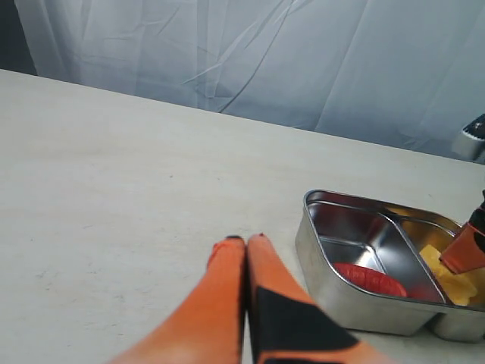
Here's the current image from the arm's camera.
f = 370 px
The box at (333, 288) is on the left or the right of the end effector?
right
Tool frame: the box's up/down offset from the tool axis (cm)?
down: 14.5
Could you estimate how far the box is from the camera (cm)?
33.0
